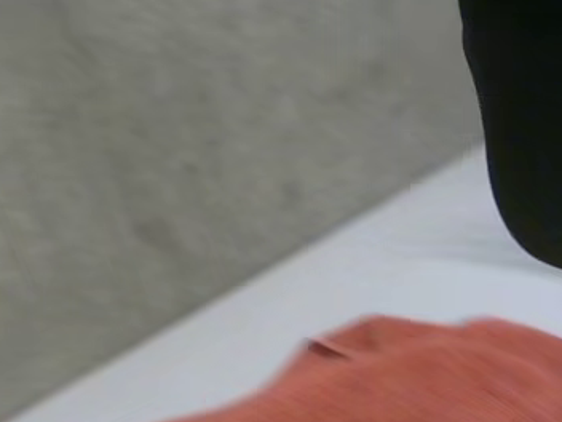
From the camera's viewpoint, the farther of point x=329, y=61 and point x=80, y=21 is point x=329, y=61.
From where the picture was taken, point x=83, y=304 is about 64 centimetres away.
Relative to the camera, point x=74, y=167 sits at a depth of 63 centimetres.
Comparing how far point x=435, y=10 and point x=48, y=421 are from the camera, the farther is point x=435, y=10.
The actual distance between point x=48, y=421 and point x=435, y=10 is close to 72 centimetres.
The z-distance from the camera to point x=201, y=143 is 71 centimetres.
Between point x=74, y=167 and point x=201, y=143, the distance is 15 centimetres.
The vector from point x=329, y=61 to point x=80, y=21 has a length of 32 centimetres.
